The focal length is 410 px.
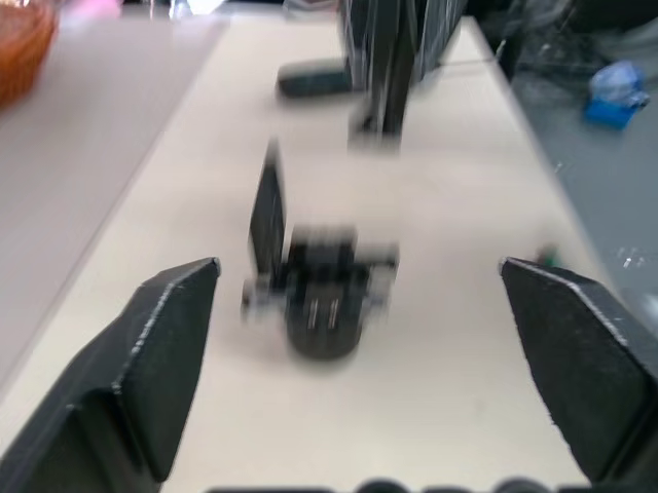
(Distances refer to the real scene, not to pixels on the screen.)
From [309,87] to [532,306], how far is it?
0.41 meters

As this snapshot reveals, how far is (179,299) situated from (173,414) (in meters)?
0.02

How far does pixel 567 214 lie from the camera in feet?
1.10

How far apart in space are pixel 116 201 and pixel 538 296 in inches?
13.56

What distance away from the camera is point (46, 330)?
0.850ft

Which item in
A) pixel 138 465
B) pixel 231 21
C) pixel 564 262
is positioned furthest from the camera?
pixel 231 21

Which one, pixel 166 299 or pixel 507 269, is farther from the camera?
pixel 507 269

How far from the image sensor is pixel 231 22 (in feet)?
2.09

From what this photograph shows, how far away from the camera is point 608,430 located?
6.5cm

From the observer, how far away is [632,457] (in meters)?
0.06

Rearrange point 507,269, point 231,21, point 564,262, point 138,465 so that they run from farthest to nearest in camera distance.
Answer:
point 231,21, point 564,262, point 507,269, point 138,465

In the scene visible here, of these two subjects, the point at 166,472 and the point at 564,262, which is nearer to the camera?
the point at 166,472

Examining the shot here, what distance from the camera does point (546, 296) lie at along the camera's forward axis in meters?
0.08

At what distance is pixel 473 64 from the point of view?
0.52 metres

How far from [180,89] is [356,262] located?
0.38 metres

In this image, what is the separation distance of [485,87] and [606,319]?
0.48 metres

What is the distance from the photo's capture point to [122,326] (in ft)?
0.22

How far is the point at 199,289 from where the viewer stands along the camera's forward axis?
0.09 meters

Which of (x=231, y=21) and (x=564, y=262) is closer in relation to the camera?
(x=564, y=262)

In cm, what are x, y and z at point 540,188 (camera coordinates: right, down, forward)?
(18.9, -4.7, 35.7)

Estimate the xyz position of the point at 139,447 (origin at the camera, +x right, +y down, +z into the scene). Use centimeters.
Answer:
(-2.9, 3.2, 6.3)

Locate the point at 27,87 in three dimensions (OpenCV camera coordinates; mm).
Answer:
(-326, -167, 440)
